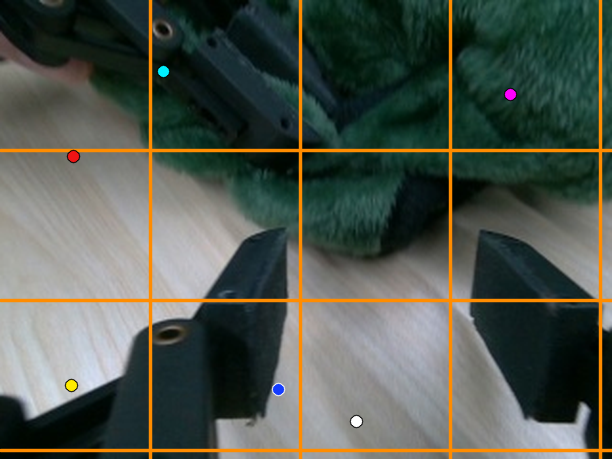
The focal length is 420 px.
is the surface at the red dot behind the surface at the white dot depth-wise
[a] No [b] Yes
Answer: [b] Yes
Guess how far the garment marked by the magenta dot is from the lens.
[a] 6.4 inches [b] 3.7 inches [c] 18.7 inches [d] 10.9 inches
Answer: [b] 3.7 inches
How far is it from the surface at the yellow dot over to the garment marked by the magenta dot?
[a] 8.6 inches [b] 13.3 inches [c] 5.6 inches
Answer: [c] 5.6 inches
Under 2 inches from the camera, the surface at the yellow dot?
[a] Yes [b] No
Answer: [b] No
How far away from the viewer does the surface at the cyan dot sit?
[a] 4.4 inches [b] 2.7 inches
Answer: [a] 4.4 inches
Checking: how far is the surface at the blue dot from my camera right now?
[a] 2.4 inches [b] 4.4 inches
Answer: [b] 4.4 inches
